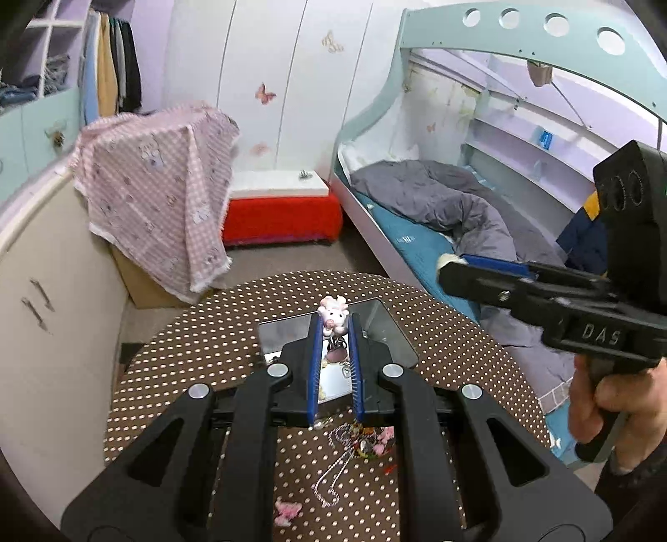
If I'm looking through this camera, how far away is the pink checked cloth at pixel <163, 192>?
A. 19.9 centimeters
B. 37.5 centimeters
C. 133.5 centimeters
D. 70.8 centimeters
D.

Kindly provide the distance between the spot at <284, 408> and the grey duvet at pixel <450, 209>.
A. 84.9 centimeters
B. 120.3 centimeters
B.

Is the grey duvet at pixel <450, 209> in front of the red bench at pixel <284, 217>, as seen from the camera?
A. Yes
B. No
A.

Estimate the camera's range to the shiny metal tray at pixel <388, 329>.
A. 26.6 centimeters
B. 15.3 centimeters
A.

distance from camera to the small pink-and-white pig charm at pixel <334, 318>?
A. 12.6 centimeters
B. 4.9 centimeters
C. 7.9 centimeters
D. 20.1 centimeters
A.

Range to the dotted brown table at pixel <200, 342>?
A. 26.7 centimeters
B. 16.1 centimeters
A.

